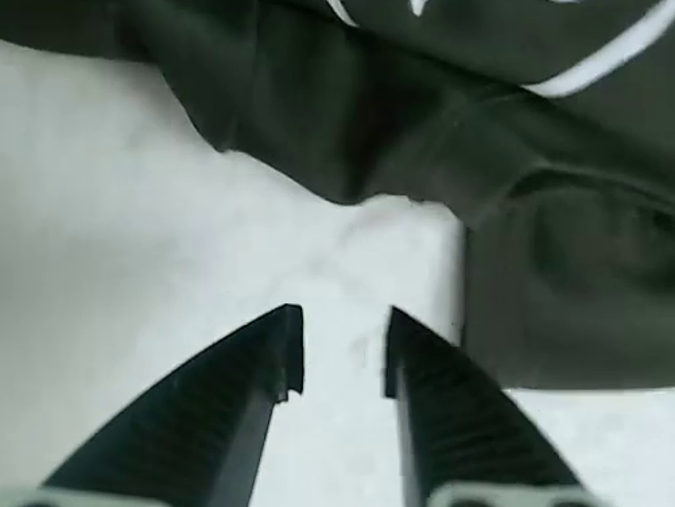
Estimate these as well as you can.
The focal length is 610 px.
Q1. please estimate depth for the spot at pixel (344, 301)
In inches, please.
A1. Looks like 7.3 in.

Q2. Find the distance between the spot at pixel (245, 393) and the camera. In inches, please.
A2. Its depth is about 4.1 in.

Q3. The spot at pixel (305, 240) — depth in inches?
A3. 7.1 in from the camera.

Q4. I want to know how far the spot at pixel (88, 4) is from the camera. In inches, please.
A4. Roughly 6.4 in.

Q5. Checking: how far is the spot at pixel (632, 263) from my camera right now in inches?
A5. It's 7.3 in away.

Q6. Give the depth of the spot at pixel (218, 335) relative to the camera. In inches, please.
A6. Its depth is about 7.2 in.

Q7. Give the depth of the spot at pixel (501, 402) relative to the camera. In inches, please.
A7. Close to 4.0 in.

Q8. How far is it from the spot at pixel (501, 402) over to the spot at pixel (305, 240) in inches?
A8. Close to 3.6 in.

